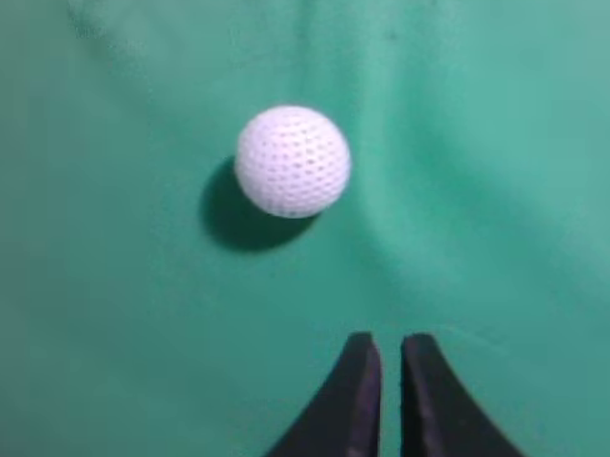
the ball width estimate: 4.0 centimetres.
